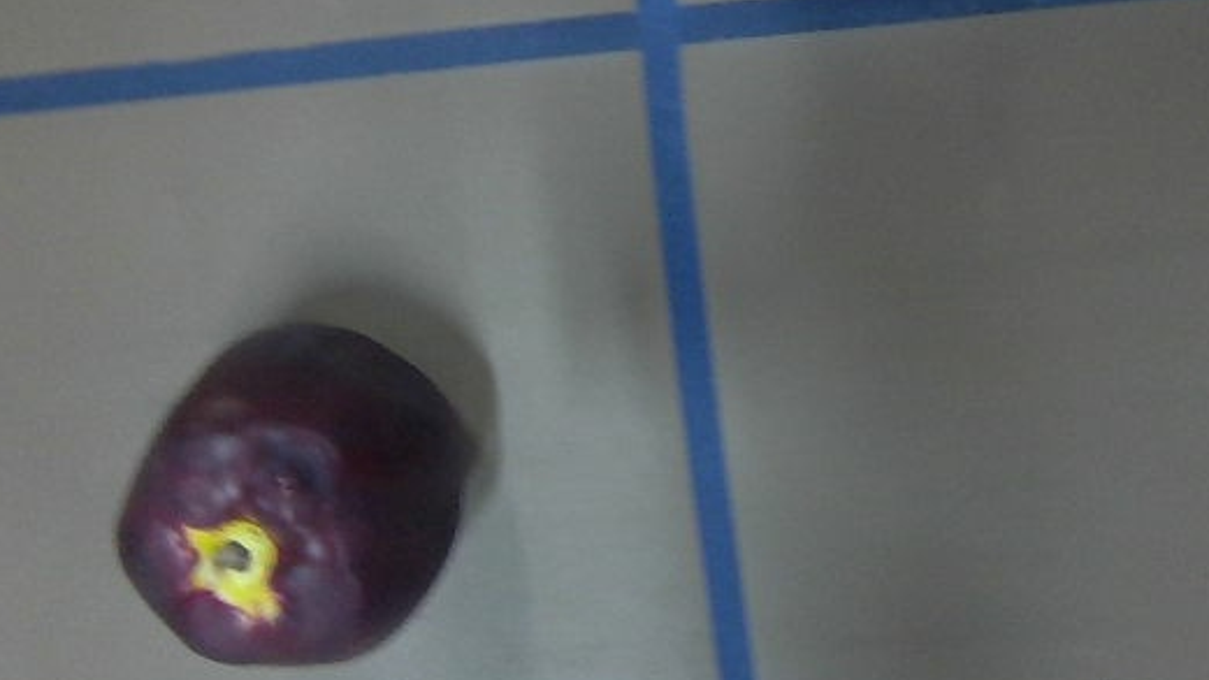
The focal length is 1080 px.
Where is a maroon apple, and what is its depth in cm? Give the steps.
Pixel: (293, 500)
Endpoints: (199, 650), (396, 355)
Size in the image = sqrt((396 - 199)**2 + (650 - 355)**2) = 355 px
Real size ~ 8.0 cm
Depth = focal length * real size / size in the image = 1080 * 8.0 / 355 = 24.3 cm
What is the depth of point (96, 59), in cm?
27.9
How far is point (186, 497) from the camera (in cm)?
23.4
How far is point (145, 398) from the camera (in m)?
0.29
